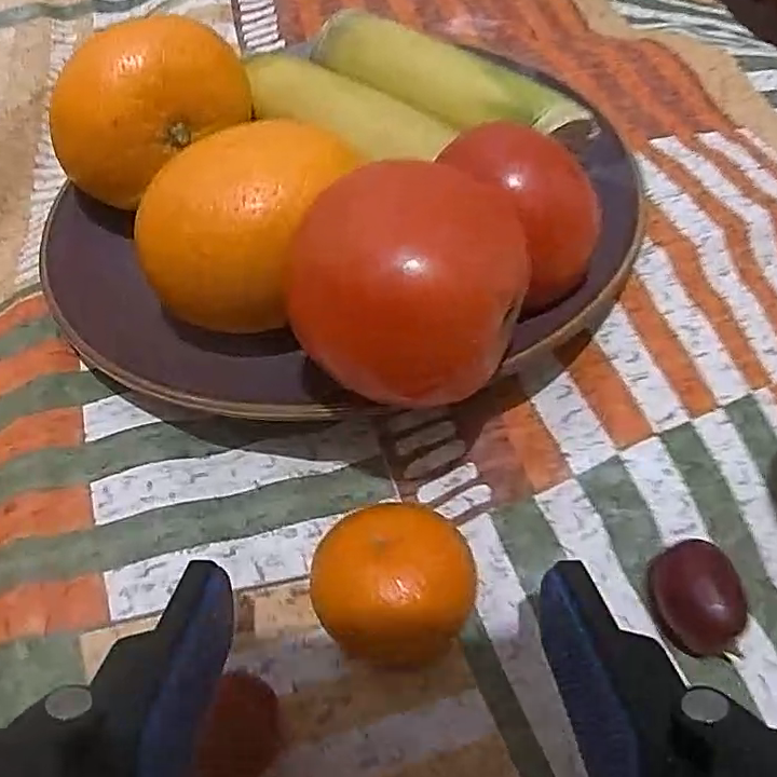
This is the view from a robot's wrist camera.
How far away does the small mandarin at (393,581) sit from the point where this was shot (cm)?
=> 12.6 centimetres
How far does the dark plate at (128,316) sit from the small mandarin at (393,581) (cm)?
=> 10.7 centimetres
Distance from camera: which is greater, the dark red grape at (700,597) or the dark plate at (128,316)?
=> the dark plate
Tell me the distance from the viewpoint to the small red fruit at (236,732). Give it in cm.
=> 11.8 centimetres
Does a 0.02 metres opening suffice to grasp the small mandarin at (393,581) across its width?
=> nope
